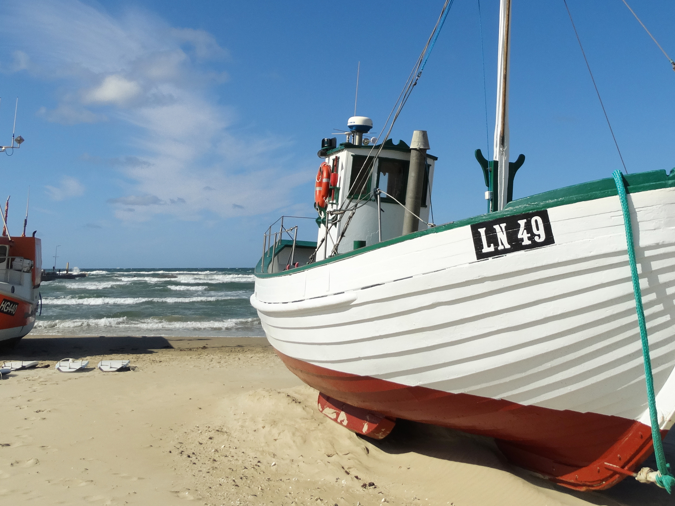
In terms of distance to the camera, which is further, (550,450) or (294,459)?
(294,459)

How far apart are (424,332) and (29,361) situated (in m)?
10.5

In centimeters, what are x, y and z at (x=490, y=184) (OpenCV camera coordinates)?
(144, -64, 517)

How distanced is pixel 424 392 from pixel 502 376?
0.71m

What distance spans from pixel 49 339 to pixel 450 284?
15.9 m

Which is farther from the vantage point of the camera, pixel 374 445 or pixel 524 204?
pixel 374 445

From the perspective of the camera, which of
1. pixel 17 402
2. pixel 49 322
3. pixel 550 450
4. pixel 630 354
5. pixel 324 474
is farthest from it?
pixel 49 322

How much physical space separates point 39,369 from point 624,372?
10856mm

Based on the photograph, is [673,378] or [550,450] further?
[550,450]

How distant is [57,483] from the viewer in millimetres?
4928

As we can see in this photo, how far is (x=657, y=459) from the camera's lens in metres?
3.57

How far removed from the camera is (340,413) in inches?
242

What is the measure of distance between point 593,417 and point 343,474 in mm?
2375

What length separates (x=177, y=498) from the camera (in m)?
4.66

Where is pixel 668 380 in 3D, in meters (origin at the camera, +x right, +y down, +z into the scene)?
(2.27, 0.87, 3.74)

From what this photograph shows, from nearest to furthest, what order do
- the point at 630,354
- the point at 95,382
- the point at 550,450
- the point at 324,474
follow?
the point at 630,354 → the point at 550,450 → the point at 324,474 → the point at 95,382

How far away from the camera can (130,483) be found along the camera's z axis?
4.95m

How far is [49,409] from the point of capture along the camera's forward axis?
7490 mm

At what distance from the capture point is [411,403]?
15.4ft

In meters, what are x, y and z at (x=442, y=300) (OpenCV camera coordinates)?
(0.77, 0.35, 4.06)

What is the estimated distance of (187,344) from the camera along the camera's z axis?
16.4 metres

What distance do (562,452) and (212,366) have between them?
29.8 feet

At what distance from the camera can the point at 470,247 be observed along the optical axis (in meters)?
3.92
